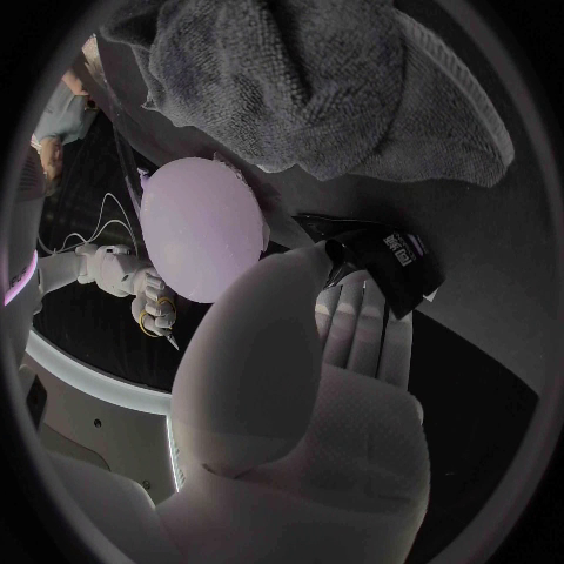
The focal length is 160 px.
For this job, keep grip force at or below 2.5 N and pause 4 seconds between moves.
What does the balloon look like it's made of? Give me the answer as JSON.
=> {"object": "balloon", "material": "latex or rubber"}
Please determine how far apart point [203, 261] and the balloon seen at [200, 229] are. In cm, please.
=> About 2.9cm.
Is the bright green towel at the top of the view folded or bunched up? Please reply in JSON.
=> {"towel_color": "dark grey, not bright green", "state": "bunched up"}
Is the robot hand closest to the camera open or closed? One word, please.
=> Open
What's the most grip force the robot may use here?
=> The grip force may be at most 2.5 N.
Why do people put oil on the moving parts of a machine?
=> Oil reduces friction, so the parts move smoothly and wear out more slowly.
